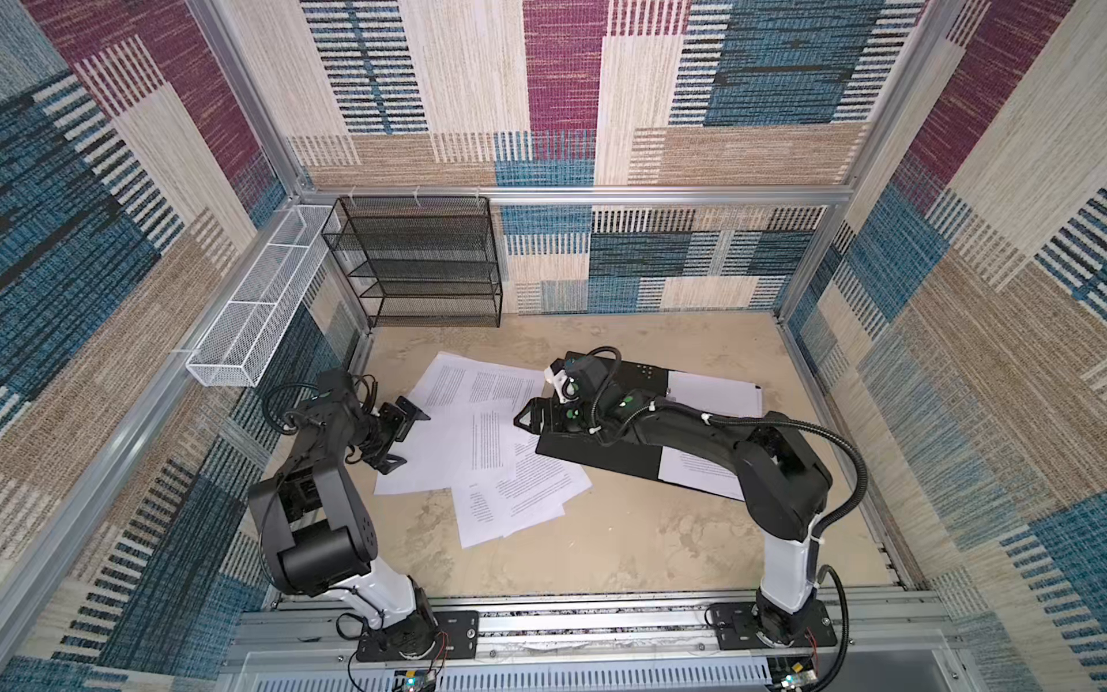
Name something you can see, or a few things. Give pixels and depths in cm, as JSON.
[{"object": "white wire mesh tray", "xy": [304, 237], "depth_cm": 91.5}, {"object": "black wire mesh file rack", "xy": [411, 260], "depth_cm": 112.3}]
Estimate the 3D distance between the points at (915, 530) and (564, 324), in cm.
87.5
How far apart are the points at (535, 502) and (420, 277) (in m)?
0.657
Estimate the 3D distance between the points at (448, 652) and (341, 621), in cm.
18.5
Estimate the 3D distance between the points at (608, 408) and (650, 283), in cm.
58.2
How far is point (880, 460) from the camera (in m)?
0.914
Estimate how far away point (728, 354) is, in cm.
114.2
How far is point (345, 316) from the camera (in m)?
1.181
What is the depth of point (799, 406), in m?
1.051
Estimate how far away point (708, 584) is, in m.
0.802
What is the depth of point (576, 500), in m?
0.897
